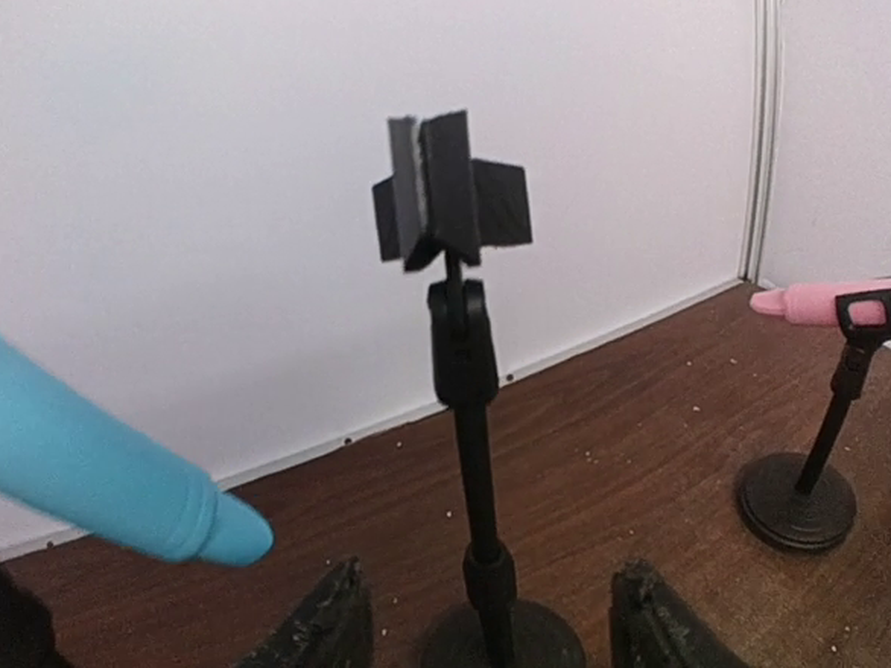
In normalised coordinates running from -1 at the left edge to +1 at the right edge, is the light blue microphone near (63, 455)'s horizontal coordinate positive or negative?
negative
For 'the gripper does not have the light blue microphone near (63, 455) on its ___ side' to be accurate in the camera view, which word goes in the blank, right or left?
right
